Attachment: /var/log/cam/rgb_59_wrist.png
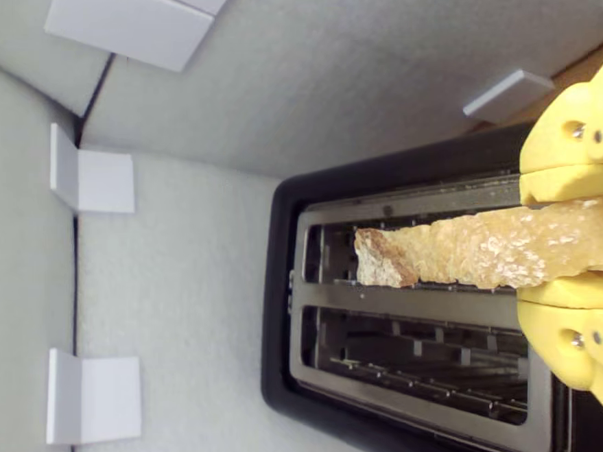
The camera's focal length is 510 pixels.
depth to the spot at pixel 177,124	0.559 metres.
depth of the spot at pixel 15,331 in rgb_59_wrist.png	0.377 metres.
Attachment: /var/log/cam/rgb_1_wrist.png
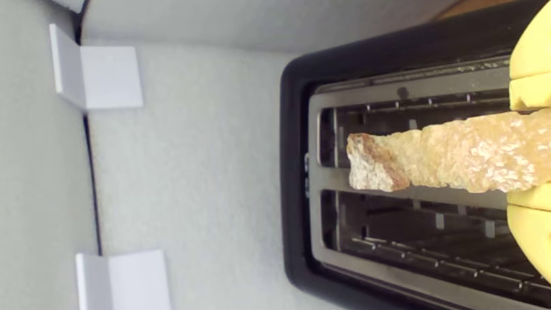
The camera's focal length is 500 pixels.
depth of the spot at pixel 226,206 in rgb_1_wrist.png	0.565 metres.
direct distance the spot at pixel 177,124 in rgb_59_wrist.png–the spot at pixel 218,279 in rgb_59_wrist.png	0.183 metres.
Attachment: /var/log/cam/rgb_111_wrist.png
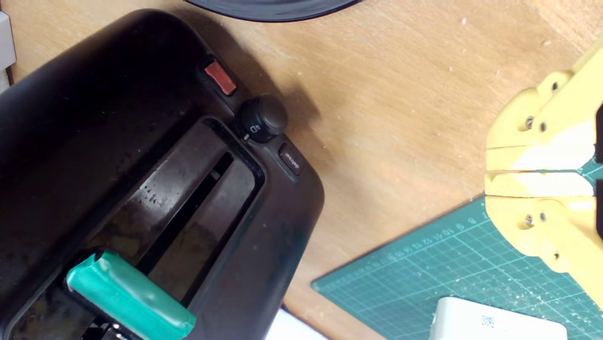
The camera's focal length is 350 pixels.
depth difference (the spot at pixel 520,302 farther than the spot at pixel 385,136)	0.074 metres.
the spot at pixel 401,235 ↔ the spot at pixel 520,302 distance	0.156 metres.
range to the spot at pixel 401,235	0.416 metres.
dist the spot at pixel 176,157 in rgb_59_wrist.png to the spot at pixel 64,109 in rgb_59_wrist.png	0.139 metres.
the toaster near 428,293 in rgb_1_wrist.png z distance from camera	0.375 metres.
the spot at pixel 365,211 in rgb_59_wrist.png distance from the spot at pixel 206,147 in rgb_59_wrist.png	0.256 metres.
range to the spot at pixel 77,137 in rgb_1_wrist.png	0.481 metres.
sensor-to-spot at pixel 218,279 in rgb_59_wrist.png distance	0.585 metres.
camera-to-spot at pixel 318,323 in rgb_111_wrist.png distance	0.675 metres.
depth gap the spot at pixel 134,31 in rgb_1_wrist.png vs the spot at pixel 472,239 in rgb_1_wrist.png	0.096 metres.
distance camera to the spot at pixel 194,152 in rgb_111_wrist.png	0.257 metres.
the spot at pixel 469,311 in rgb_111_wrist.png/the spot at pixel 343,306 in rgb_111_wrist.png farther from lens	The spot at pixel 343,306 in rgb_111_wrist.png.
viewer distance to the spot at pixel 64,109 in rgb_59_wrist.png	0.520 metres.
